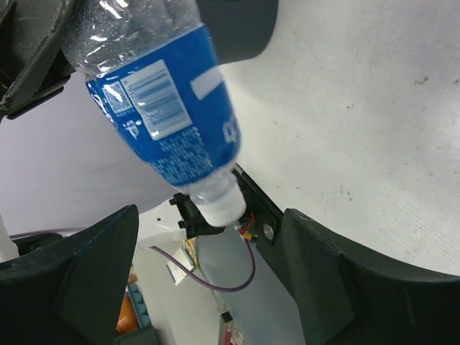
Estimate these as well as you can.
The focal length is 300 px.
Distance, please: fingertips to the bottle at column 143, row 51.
0.080 meters
